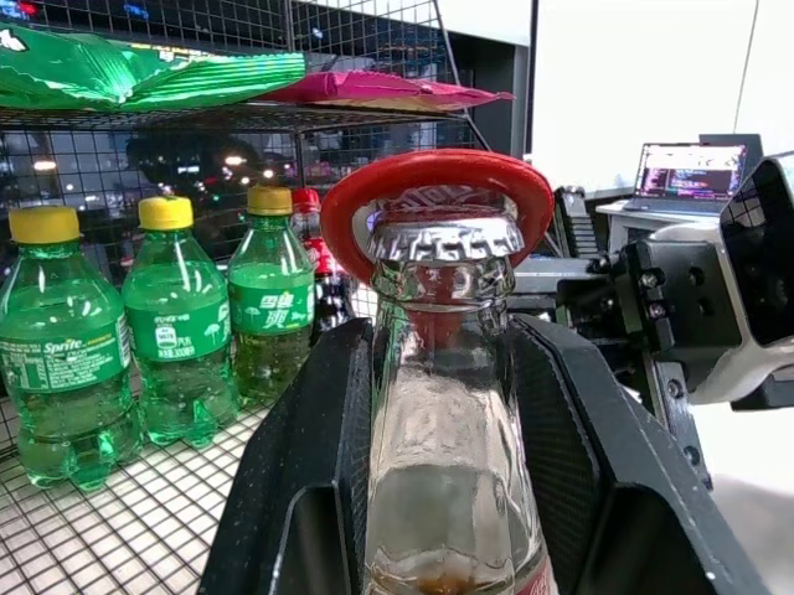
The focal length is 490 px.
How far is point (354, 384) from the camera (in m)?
0.087
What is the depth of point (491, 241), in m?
0.091
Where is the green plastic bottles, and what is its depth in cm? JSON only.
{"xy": [66, 360], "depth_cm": 25.9}
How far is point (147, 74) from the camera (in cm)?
15.1
